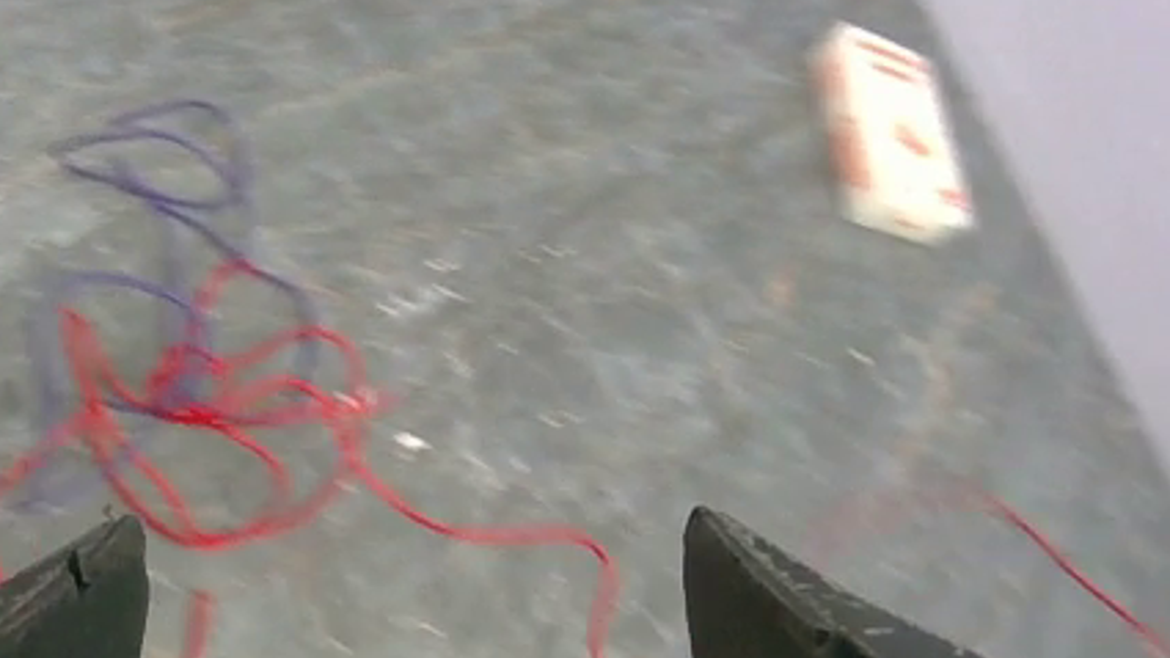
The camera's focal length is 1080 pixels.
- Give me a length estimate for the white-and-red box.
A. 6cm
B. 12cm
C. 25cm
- B. 12cm
